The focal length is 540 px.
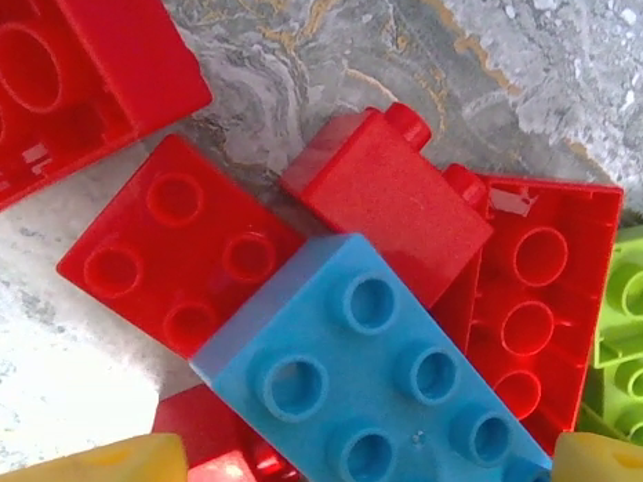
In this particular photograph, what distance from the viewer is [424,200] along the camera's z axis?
0.327 ft

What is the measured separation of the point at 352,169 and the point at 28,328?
0.250 feet

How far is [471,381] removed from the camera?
0.313ft

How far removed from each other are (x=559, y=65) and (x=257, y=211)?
0.262ft

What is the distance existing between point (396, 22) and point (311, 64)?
0.81 inches

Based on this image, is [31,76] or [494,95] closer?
[31,76]

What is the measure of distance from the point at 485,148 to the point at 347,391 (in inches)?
2.71

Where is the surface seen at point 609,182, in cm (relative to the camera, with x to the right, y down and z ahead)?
(7.4, -1.5, 13.4)

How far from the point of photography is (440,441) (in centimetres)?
9.6

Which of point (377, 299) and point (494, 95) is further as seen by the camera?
point (494, 95)

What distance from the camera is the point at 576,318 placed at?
0.379 feet

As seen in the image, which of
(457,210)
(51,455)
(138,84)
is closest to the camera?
(138,84)

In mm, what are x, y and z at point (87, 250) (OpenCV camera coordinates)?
(-40, 2, 95)

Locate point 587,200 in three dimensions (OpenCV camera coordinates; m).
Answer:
(0.056, -0.009, 0.111)

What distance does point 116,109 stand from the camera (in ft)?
0.289

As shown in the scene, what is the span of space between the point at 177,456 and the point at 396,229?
0.178 feet

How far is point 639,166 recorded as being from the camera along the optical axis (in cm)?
13.4

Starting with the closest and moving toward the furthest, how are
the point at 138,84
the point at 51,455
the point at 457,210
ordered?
the point at 138,84 → the point at 457,210 → the point at 51,455

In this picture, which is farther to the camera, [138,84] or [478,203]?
[478,203]

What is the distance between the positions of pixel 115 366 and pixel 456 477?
0.076 metres

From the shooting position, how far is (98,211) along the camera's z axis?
114 millimetres

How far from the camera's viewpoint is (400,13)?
4.55 inches

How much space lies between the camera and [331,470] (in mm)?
88
